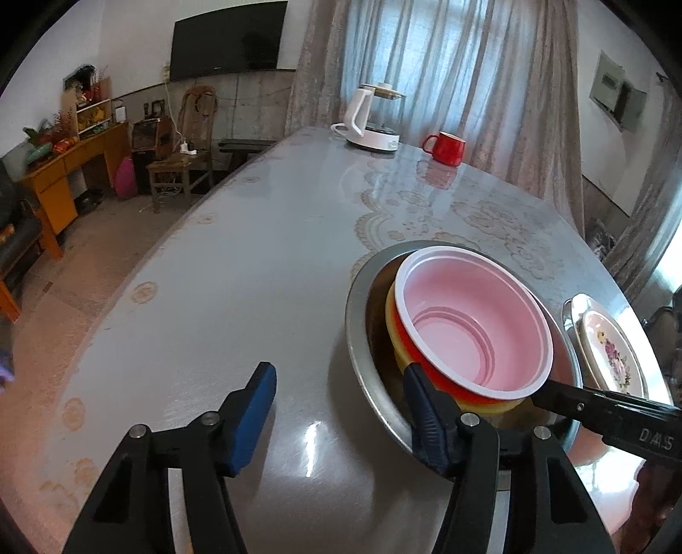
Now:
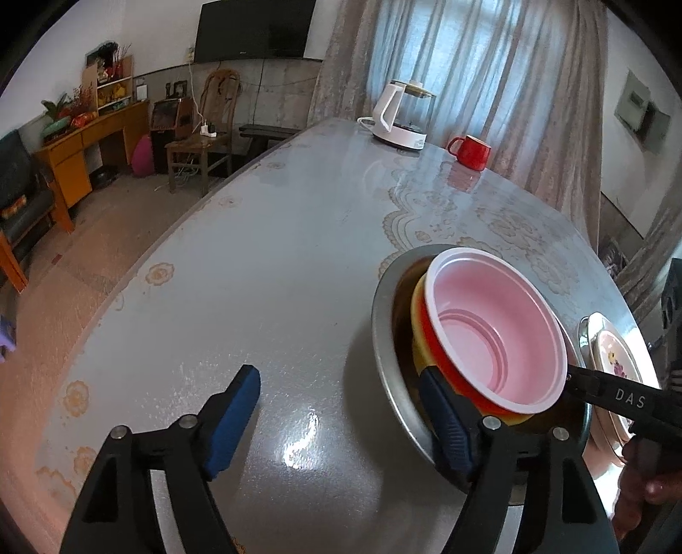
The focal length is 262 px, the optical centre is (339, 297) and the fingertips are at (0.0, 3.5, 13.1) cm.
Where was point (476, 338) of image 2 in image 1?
[459, 332]
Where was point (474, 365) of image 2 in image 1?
[457, 359]
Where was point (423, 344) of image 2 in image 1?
[399, 345]
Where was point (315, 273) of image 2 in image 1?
[290, 281]
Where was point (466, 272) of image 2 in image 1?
[441, 270]
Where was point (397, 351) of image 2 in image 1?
[373, 353]
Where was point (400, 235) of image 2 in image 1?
[372, 236]
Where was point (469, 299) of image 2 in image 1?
[447, 296]
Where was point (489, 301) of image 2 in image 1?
[469, 296]
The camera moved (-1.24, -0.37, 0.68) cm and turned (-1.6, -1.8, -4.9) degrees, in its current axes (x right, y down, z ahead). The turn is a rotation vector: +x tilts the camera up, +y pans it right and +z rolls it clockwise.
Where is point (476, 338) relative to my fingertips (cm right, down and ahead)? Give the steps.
Same point in image 1: (459, 332)
Lens distortion: too large to triangulate
Estimated depth ≈ 17.5 cm
Right of the camera ≈ 10.2 cm
Down from the camera ≈ 3.1 cm
From the fingertips = (right, down, depth) - fingertips = (10.2, 3.1, 17.5) - (0.0, 3.5, 13.1) = (10.2, -0.4, 4.4) cm
Would closing now pinch that exact spot? no
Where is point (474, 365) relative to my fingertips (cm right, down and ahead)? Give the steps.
Same point in image 1: (457, 359)
Lens distortion: too large to triangulate
Estimated depth ≈ 16.1 cm
Right of the camera ≈ 9.4 cm
Down from the camera ≈ 4.7 cm
From the fingertips = (right, down, depth) - fingertips = (9.4, 4.7, 16.1) - (0.0, 3.5, 13.1) = (9.4, 1.2, 3.0) cm
Would closing now pinch that exact spot? no
